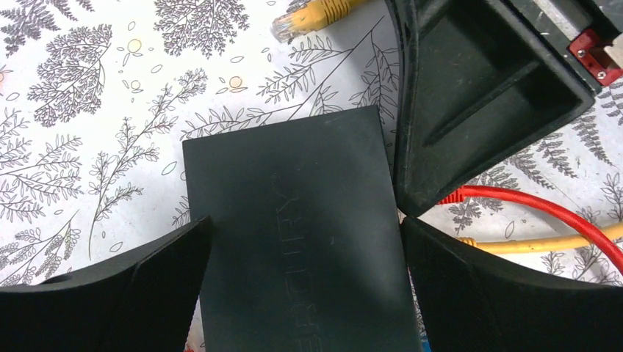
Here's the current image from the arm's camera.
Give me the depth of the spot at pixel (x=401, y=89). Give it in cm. 13.3 centimetres, roughly.
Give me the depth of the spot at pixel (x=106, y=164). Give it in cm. 19.1 centimetres, roughly.
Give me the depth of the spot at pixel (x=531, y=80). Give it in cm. 11.5 centimetres, roughly.
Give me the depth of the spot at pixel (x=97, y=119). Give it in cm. 19.4 centimetres, roughly.
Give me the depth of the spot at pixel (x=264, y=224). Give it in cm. 15.0 centimetres, roughly.
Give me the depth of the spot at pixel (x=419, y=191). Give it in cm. 14.0 centimetres, roughly.
